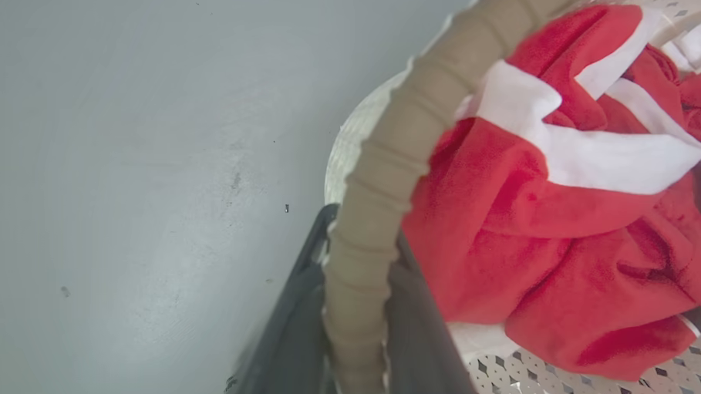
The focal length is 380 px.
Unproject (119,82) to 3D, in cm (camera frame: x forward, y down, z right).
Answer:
(43.5, -13.1, -26.4)

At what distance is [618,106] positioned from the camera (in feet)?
0.645

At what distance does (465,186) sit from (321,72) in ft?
1.159

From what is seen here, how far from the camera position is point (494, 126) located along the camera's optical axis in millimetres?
150

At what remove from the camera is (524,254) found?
0.184 m

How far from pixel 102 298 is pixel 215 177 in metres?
0.206

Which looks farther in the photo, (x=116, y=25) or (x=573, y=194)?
(x=116, y=25)

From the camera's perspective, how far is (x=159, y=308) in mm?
484

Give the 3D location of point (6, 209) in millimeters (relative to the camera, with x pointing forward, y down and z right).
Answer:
(443, 15, -403)

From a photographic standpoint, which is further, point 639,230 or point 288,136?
point 288,136

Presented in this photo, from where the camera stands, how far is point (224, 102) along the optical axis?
1.486ft

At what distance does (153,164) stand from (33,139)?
0.134 meters

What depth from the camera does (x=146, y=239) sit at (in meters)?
0.469

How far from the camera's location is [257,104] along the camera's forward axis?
0.458 metres

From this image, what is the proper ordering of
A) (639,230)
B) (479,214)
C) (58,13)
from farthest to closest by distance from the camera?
(58,13)
(639,230)
(479,214)

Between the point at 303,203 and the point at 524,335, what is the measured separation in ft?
1.071

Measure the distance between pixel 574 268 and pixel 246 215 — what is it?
380 millimetres

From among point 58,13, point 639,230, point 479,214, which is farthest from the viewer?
point 58,13

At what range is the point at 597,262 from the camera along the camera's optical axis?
7.28 inches

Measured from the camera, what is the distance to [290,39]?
1.474 feet

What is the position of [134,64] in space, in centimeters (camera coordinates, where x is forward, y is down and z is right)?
(43.3, -15.2, -24.7)

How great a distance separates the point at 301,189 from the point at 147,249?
202 millimetres

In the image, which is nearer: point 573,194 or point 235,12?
point 573,194
